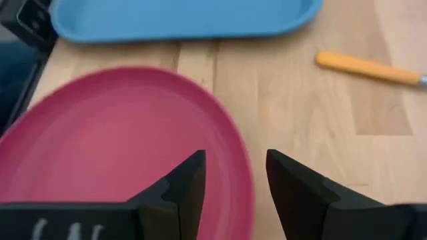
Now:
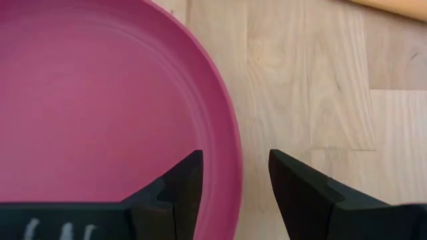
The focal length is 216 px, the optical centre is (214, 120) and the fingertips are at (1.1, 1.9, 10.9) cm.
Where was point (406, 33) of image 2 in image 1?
[384, 91]
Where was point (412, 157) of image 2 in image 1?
[397, 189]
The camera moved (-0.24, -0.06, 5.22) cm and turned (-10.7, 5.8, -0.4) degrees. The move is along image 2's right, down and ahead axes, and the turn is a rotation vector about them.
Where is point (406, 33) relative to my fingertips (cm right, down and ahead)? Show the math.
Match in image 1: (384, 91)
Lens distortion: small
Without the rotation = (384, 91) rotated by (10.7, -5.8, 0.4) degrees = (357, 53)
Disparity in x = 357 − 406 = -49 px
Pixels from centre = 357 − 214 = 143 px
Depth = (focal length × move right − pixels from centre × move ahead) ÷ disparity = (216 × (-0.24) − 143 × 5.22) ÷ (-49) = (-51.84 − 746.46) ÷ (-49) = -798.3 ÷ (-49) = 16.3 cm
Right of the camera ≈ 14.6 cm
Down from the camera ≈ -6.7 cm
From the fingertips = (right, down, depth) − fingertips = (14.6, -6.7, 16.3) − (1.1, 1.9, 10.9) = (13.5, -8.6, 5.4) cm
Is that point where the fingertips would close? no
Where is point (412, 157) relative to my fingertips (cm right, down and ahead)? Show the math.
Match in image 1: (397, 189)
Lens distortion: small
Without the rotation = (397, 189) rotated by (10.7, -5.8, 0.4) degrees = (356, 144)
Disparity in x = 356 − 412 = -56 px
Pixels from centre = 356 − 214 = 142 px
Depth = (focal length × move right − pixels from centre × move ahead) ÷ disparity = (216 × (-0.24) − 142 × 5.22) ÷ (-56) = (-51.84 − 741.24) ÷ (-56) = -793.08 ÷ (-56) = 14.2 cm
Right of the camera ≈ 13.2 cm
Down from the camera ≈ 2.4 cm
From the fingertips = (right, down, depth) − fingertips = (13.2, 2.4, 14.2) − (1.1, 1.9, 10.9) = (12.1, 0.5, 3.3) cm
Is that point where the fingertips would close? no
